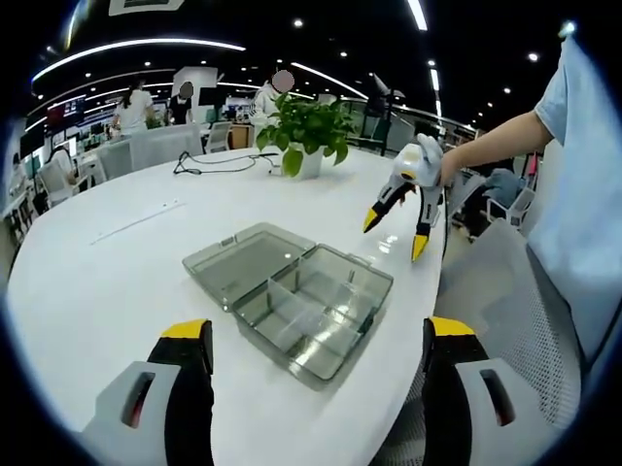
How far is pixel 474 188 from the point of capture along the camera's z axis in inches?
38.02

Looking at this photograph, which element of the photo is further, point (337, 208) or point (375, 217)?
point (337, 208)

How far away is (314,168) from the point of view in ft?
2.344

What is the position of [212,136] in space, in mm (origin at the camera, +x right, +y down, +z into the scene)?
(-1438, -1323, 2354)

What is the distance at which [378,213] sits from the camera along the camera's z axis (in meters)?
0.364

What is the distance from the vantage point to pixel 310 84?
4.401 m

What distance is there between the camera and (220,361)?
16.0 cm

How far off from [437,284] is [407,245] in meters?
0.124

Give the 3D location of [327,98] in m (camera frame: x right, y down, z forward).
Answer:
(0.288, -3.565, 4.640)

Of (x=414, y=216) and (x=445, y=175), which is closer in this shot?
(x=445, y=175)

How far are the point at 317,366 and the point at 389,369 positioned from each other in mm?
79

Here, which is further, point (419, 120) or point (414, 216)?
point (419, 120)

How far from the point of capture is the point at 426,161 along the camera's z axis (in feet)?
0.845

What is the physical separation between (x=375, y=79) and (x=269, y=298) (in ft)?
7.275

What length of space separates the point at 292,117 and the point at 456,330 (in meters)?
0.711

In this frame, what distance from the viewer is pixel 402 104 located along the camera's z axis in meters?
4.230

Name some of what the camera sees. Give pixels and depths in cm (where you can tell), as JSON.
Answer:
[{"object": "plastic box", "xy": [311, 306]}, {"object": "potted plant", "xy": [306, 131], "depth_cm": 60.7}]

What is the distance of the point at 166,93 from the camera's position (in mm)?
3274
